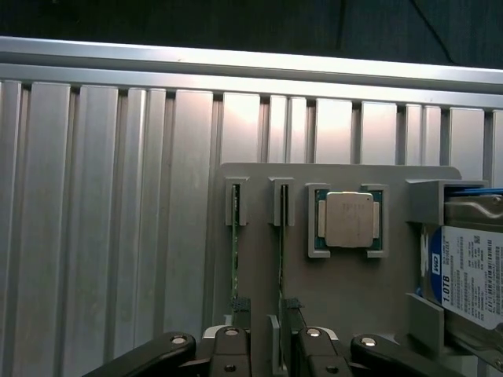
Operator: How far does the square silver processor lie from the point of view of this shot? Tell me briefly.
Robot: Estimated at 24.1 cm.
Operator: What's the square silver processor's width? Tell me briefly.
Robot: Approximately 3.8 cm.
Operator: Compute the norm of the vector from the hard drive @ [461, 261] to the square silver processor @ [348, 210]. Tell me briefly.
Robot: I get 8.1 cm.
